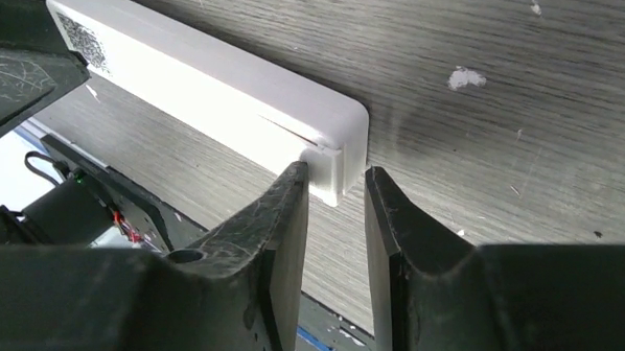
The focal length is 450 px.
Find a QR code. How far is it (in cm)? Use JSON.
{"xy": [83, 38], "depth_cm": 18.9}
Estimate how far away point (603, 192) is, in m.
0.112
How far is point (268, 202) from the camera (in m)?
0.105
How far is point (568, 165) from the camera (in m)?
0.114
